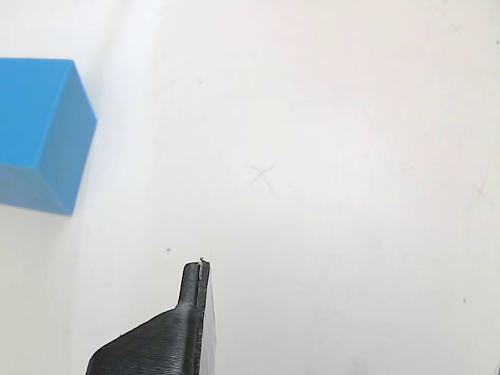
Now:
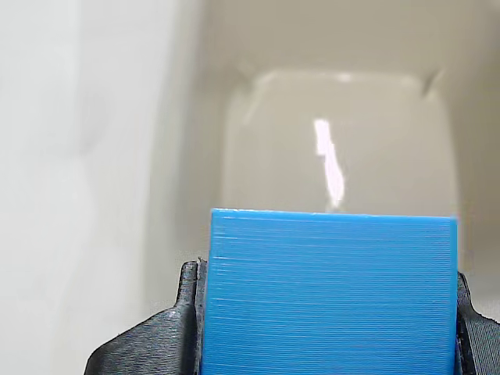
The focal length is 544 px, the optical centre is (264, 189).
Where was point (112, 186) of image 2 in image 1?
out of view
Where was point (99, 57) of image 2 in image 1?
out of view
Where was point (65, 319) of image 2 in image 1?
out of view
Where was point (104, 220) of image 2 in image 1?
out of view
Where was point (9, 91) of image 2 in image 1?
out of view
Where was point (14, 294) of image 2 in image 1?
out of view
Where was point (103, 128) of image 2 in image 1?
out of view
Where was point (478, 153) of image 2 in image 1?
out of view
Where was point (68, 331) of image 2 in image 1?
out of view
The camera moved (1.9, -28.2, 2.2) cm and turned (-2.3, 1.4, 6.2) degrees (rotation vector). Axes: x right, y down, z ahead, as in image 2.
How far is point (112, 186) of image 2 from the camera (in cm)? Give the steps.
Match in image 1: out of view, so can't triangulate
Depth by eye ≈ 31.4 cm
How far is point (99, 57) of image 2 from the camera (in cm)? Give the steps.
Match in image 1: out of view, so can't triangulate
Depth by eye ≈ 34.6 cm
